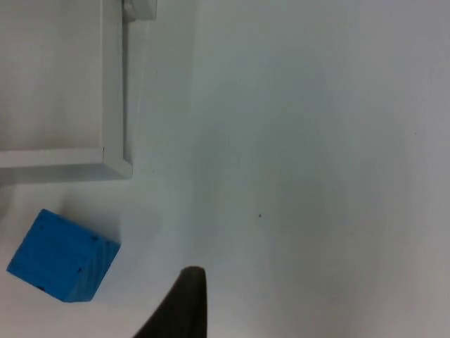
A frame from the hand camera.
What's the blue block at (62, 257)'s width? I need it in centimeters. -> It measures about 6.5 centimeters.
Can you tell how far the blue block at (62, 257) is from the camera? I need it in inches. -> It's roughly 11.8 inches from the lens.
